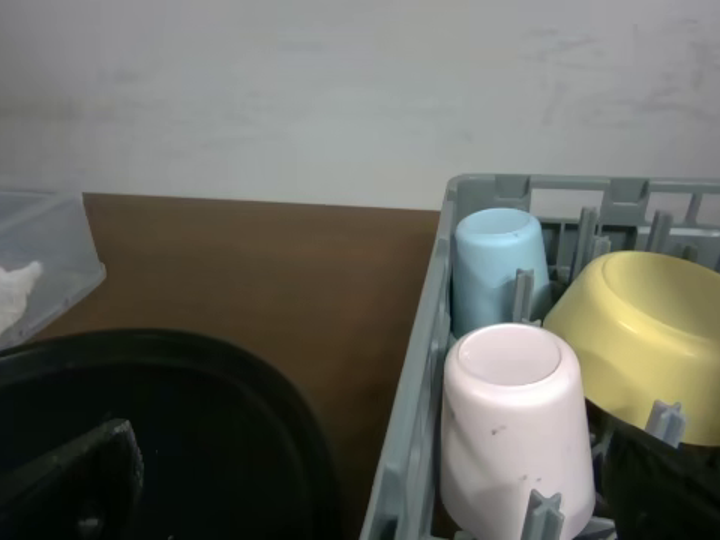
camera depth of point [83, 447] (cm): 8.0
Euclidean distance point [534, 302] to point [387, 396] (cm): 12.1
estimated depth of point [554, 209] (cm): 44.2
